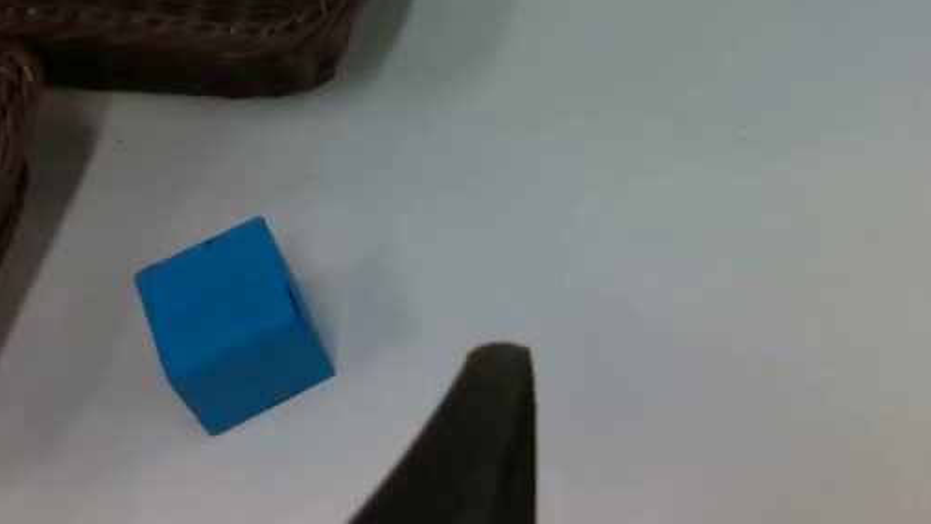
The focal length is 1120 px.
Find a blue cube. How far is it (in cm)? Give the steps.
Position in the image: (231, 323)
Edges: (191, 245), (267, 408)
Size in the image = √((267 − 191)² + (408 − 245)²) = 180 px
True size ≈ 6.6 cm
Distance = focal length × true size / size in the image = 1120 × 6.6 / 180 = 41.1 cm
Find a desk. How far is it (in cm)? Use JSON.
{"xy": [824, 8], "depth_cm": 53.2}
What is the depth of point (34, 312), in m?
0.459
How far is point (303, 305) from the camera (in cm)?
41.9
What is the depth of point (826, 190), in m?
0.466
